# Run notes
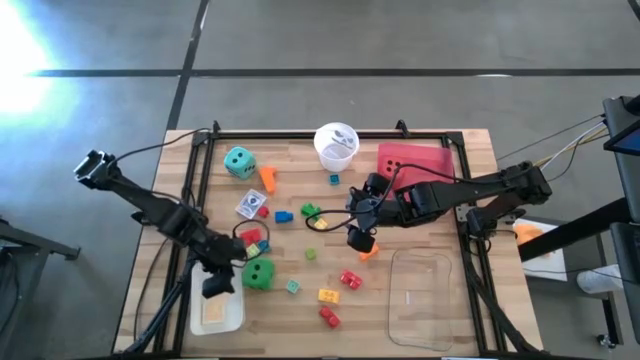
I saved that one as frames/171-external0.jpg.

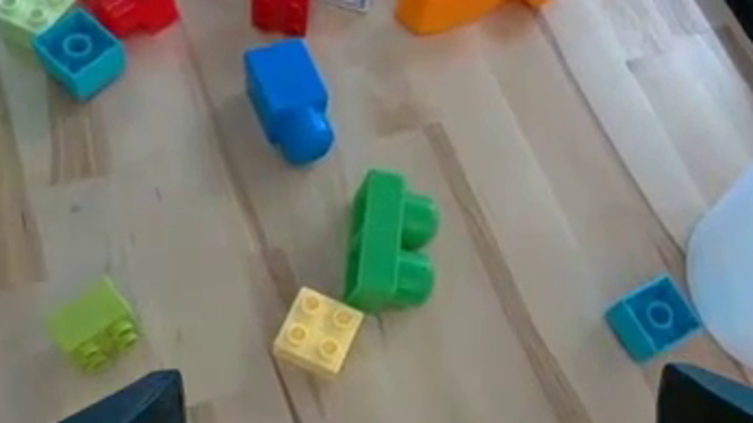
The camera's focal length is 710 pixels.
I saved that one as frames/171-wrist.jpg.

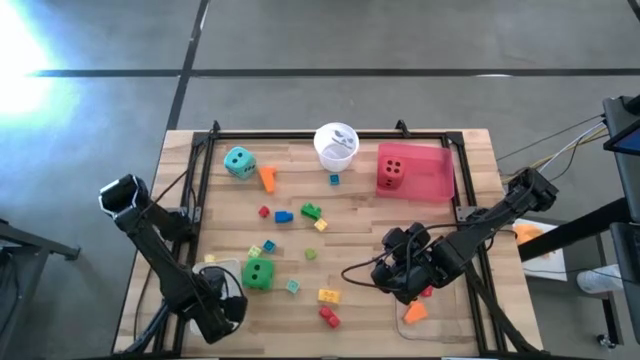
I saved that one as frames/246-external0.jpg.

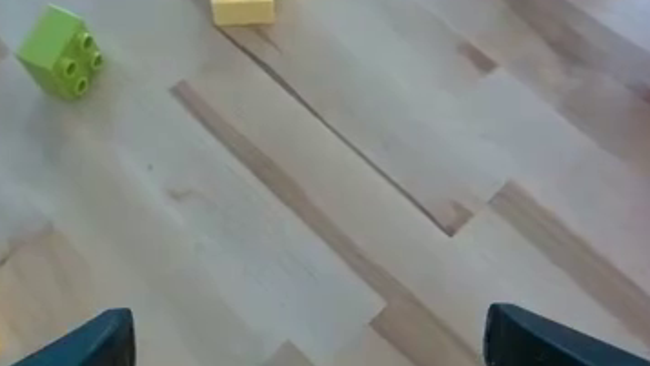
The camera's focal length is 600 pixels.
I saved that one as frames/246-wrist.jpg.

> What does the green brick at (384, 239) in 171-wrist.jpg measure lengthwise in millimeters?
Roughly 66 mm.
